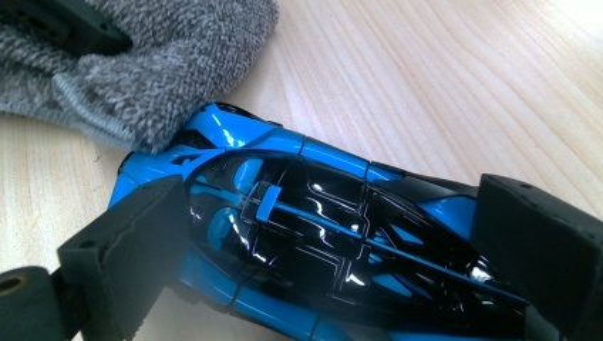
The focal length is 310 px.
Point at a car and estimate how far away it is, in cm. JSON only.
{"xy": [332, 232], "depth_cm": 8.6}
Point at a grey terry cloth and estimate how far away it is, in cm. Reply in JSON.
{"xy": [127, 95], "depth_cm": 11.0}
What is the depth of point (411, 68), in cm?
15.7
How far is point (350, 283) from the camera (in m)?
0.084
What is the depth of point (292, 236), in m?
0.086
